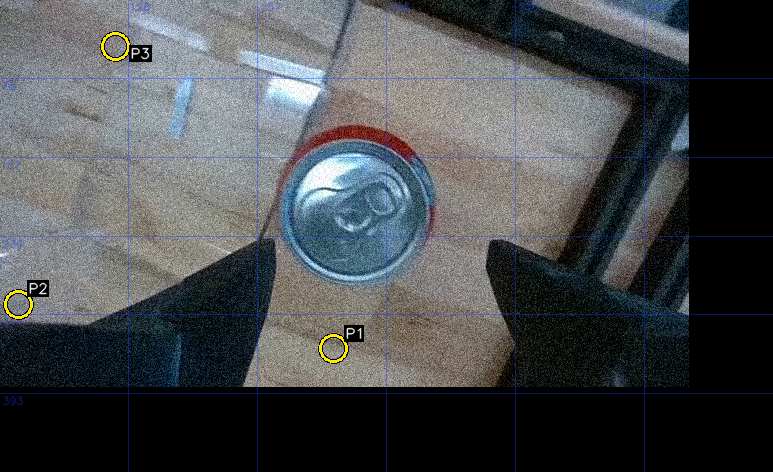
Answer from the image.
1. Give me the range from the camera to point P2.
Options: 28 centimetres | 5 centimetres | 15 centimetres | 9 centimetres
28 centimetres
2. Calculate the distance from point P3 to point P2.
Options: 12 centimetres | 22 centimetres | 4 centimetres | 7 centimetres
22 centimetres
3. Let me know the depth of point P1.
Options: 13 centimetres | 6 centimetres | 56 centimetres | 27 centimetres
27 centimetres
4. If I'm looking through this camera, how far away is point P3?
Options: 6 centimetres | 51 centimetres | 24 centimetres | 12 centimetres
24 centimetres
